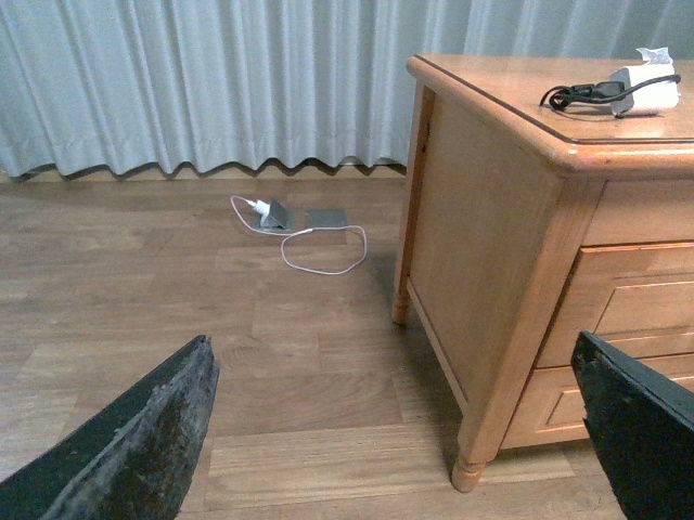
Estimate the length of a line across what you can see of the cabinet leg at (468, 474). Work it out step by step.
True size ≈ 3.6 cm
Edges: (454, 469), (479, 479)
Size in the image = √((479 - 454)² + (479 - 469)²) = 27 px
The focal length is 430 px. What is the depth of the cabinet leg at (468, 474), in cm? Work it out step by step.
Distance from the camera = focal length × true size / size in the image = 430 × 3.6 / 27 = 57.3 cm
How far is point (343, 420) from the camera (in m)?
0.74
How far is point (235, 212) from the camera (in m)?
1.40
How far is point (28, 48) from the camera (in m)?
1.32
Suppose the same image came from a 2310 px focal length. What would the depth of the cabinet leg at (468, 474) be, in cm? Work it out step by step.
Distance from the camera = focal length × true size / size in the image = 2310 × 3.6 / 27 = 308.0 cm
